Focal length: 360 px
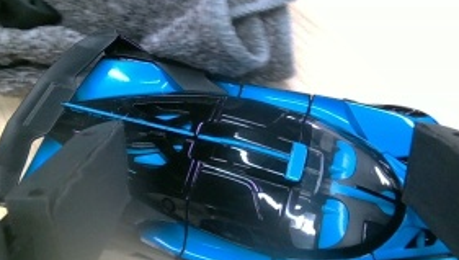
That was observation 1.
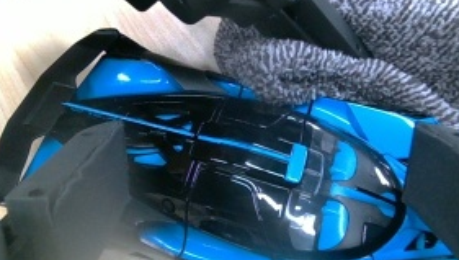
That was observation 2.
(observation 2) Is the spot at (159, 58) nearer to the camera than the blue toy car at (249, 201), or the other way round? the blue toy car at (249, 201)
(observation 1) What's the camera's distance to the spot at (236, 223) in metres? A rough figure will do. 0.10 metres
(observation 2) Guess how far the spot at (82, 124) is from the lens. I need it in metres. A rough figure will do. 0.12 metres
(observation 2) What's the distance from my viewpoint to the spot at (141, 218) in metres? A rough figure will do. 0.10 metres
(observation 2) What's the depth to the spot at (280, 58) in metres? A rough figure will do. 0.11 metres
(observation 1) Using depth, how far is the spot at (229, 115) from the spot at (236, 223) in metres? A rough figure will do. 0.03 metres
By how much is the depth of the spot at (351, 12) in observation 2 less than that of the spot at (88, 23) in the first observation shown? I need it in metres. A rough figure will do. 0.02 metres
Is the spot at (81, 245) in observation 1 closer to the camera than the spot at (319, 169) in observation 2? yep
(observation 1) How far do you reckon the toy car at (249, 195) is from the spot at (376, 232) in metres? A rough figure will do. 0.04 metres
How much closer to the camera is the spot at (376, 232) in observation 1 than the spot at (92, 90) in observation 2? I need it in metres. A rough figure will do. 0.03 metres
